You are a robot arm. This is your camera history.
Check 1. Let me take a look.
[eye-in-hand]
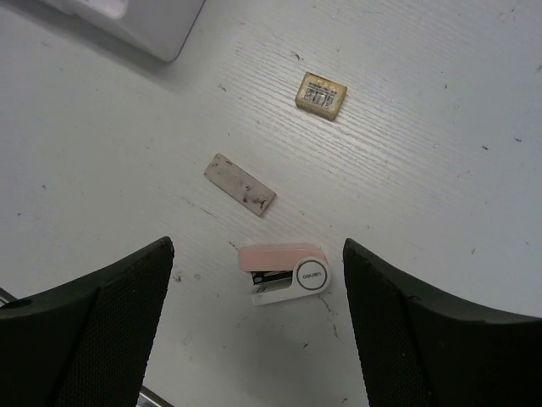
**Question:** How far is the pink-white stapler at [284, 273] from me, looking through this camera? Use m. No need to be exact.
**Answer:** 0.23

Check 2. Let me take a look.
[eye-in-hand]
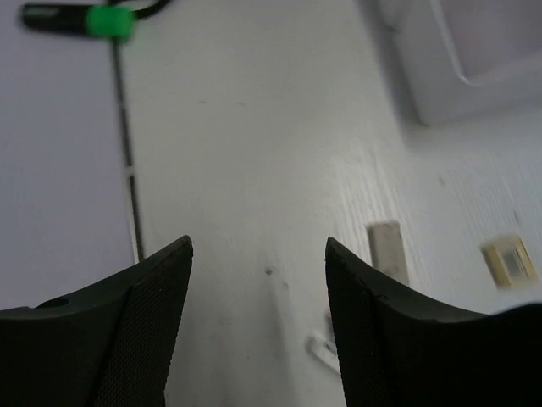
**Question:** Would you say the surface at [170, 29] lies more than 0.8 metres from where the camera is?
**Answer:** No.

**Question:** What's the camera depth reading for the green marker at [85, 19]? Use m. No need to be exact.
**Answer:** 0.29

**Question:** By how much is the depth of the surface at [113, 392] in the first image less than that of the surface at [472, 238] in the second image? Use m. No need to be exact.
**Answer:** 0.16

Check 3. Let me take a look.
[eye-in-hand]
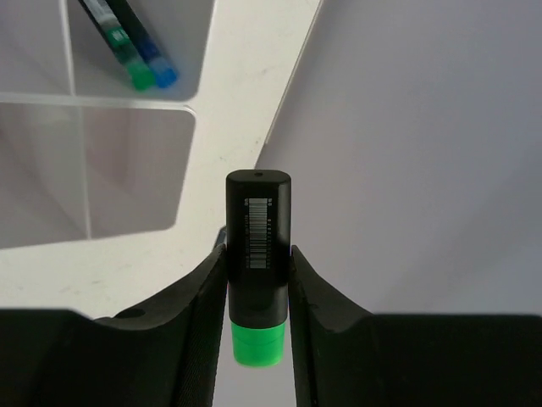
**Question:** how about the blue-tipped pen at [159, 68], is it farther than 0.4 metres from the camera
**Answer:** No.

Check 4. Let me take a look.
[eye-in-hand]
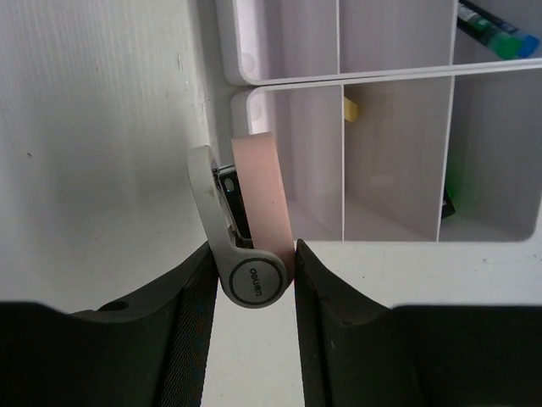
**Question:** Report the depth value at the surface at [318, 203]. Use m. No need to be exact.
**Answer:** 0.23

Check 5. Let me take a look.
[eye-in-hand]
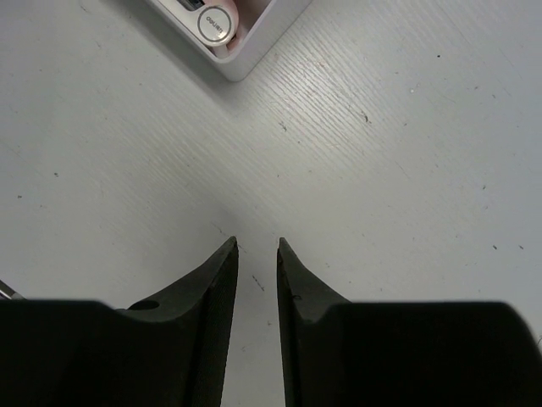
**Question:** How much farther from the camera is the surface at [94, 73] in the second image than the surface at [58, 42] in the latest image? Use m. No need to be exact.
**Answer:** 0.06

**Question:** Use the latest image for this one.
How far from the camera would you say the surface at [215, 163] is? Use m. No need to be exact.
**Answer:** 0.25

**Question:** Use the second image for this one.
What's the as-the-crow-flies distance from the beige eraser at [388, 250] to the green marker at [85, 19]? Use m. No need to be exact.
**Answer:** 0.32

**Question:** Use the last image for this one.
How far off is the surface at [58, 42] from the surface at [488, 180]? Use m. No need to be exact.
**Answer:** 0.34

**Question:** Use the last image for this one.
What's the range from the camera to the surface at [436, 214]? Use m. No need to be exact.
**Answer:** 0.26

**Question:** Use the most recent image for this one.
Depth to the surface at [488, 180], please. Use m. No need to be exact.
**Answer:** 0.26

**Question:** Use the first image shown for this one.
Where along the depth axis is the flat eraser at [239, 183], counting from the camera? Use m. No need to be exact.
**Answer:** 0.25

